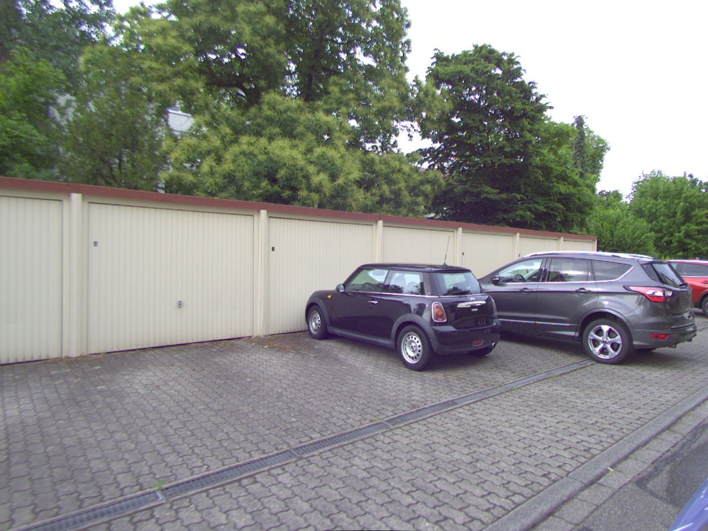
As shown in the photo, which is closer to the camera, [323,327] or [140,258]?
[140,258]

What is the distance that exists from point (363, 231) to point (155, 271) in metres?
4.33

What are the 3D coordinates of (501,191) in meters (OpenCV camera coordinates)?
(7.37, -3.57, 21.69)

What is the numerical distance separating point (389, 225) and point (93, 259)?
5.94 m

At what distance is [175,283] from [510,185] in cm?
1749

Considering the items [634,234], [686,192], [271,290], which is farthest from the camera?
[686,192]

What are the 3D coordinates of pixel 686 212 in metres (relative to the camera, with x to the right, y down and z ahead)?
(31.12, -4.76, 39.97)

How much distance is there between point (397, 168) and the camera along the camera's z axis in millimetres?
14253

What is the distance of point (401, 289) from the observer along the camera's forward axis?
687 centimetres

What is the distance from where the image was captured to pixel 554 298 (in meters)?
7.32

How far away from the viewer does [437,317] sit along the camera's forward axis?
5.91m

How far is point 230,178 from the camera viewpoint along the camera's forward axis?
12668mm

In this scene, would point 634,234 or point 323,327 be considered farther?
point 634,234

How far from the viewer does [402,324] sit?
253 inches

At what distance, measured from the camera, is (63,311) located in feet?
20.8

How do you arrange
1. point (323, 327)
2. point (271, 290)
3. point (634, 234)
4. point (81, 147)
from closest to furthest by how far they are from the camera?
1. point (323, 327)
2. point (271, 290)
3. point (81, 147)
4. point (634, 234)

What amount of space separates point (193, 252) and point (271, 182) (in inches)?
220

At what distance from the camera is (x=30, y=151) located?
441 inches

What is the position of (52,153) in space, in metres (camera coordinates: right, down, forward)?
(-7.57, -2.70, 11.30)

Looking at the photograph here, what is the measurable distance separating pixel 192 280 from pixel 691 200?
4809 cm

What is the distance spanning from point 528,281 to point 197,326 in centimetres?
576

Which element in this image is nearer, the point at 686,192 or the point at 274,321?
the point at 274,321

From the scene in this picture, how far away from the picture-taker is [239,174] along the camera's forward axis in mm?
10999
